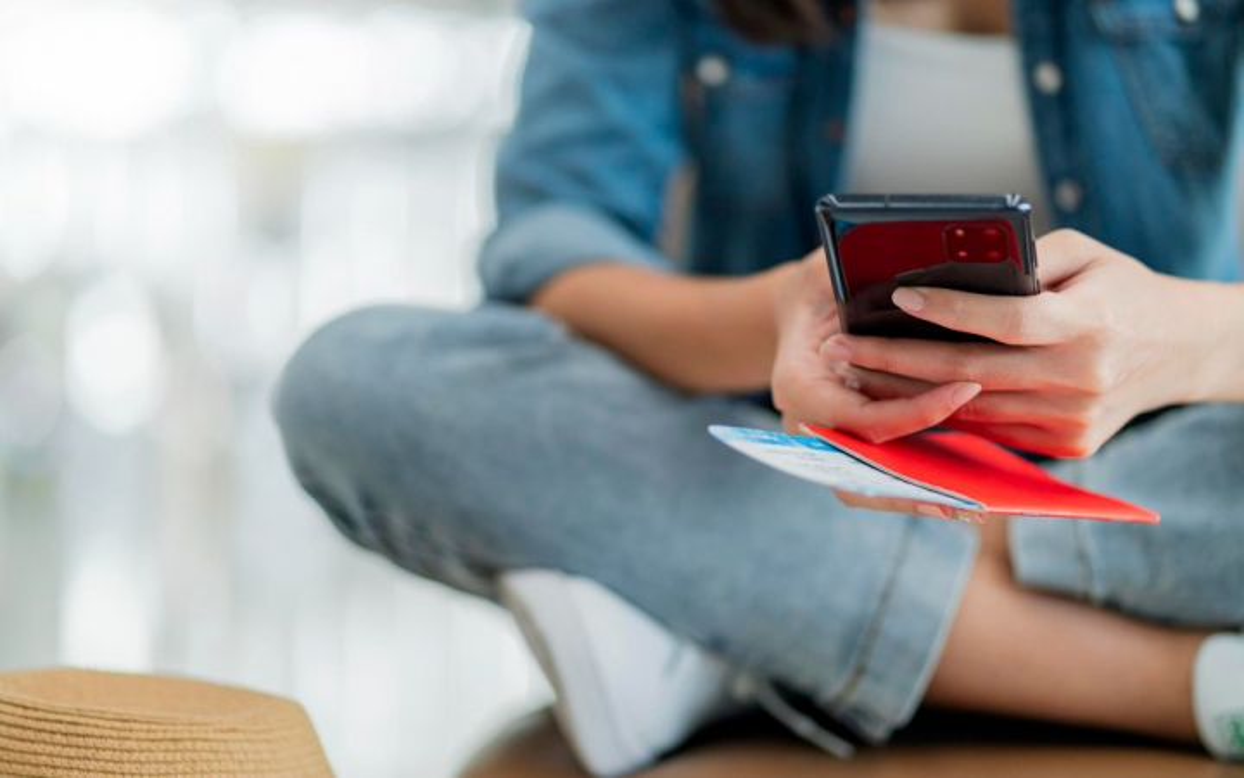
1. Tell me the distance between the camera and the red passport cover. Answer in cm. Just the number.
75.8
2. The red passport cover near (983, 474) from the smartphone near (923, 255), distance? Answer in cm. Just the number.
10.5
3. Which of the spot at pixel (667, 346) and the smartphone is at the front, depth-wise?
smartphone
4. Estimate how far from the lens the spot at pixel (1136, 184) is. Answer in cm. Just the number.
104.0
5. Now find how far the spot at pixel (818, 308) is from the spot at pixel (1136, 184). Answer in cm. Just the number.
32.8
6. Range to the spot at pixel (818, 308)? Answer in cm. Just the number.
78.4
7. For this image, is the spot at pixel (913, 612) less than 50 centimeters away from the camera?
No
